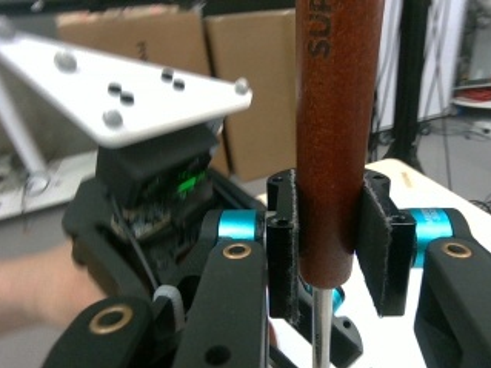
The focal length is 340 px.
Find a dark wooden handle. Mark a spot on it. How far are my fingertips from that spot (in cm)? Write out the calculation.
Where the fingertips would meet: at (317, 203), depth: about 11.2 cm
Dark wooden handle: at (337, 25), depth: about 7.0 cm
Ahead = object depth - fingertip depth = 7.0 - 11.2 = -4.2 cm
Right of the fingertips: about 0.1 cm
Down from the fingertips: about -4.0 cm
Straight-line distance = sqrt(ahead^2 + right^2 + down^2) = sqrt((-4.2)^2 + 0.1^2 + (-4.0)^2) = 5.8 cm
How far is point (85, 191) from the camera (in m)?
0.146
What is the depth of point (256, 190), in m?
1.909
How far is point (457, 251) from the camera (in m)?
0.068
